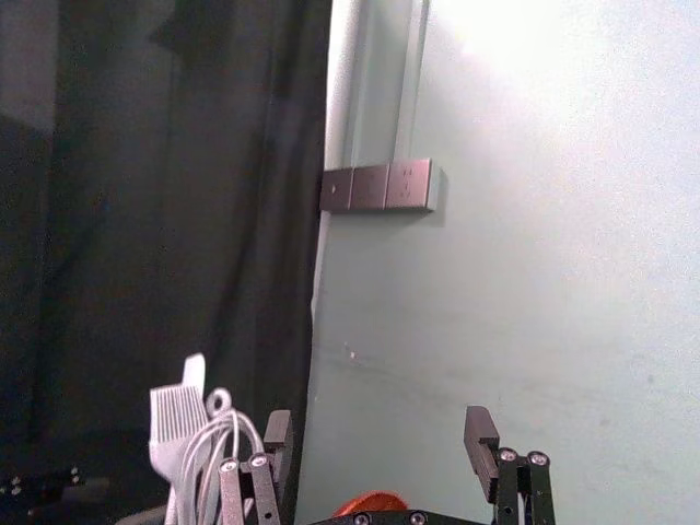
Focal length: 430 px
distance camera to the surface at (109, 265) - 75 centimeters.
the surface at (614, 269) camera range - 60 centimeters.
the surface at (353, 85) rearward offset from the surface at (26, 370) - 26 centimeters.
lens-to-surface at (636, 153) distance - 59 centimeters.
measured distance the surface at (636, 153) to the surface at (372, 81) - 52 centimeters.
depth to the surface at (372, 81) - 90 centimeters.
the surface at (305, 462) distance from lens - 93 centimeters.
